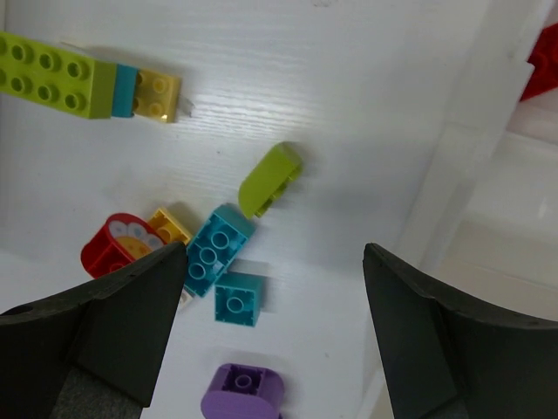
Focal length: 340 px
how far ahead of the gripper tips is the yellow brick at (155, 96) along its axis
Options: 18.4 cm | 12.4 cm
12.4 cm
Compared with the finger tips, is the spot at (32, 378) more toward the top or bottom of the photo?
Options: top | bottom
bottom
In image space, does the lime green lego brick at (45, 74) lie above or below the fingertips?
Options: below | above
above
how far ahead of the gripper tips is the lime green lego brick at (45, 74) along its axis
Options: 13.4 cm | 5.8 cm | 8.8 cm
8.8 cm
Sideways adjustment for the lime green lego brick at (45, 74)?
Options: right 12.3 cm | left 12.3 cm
left 12.3 cm
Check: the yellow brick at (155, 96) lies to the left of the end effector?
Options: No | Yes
Yes
